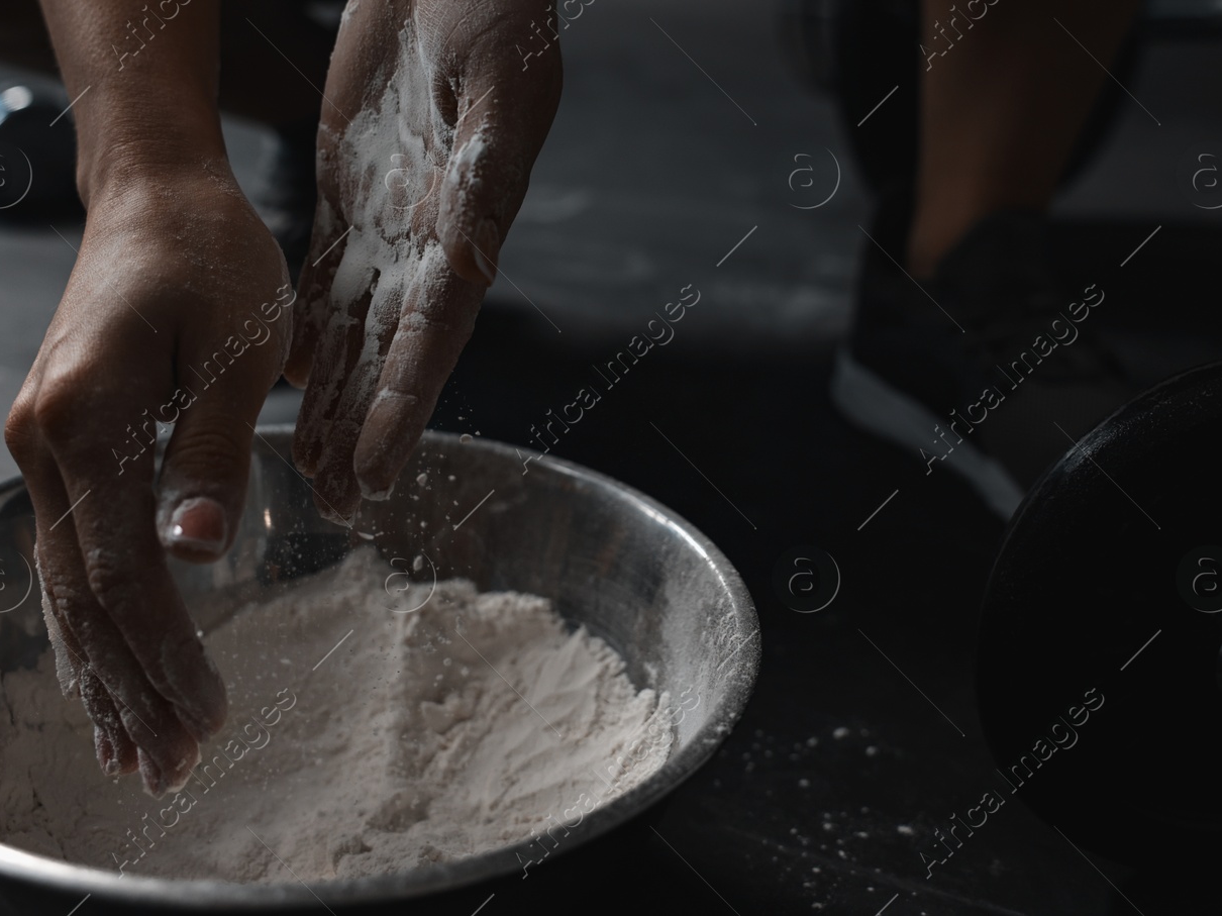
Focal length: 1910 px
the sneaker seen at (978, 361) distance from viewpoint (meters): 0.82
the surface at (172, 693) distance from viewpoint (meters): 0.50
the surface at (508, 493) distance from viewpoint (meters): 0.66
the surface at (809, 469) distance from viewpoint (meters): 0.84
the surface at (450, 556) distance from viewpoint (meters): 0.67
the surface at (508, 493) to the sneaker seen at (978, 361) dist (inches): 10
